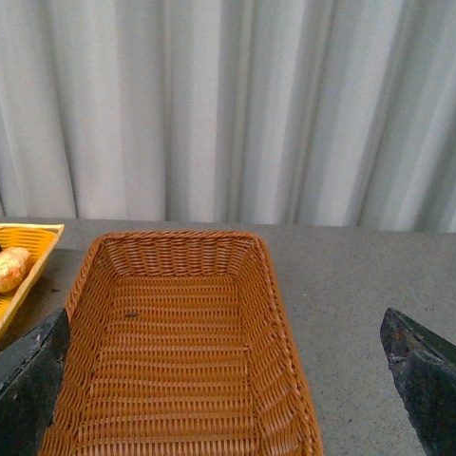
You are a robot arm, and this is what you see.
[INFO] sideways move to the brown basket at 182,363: Left 1.3 cm
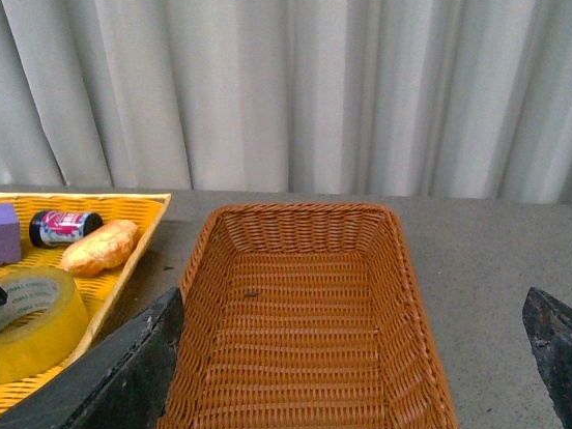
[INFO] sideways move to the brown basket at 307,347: Left 1.3 cm
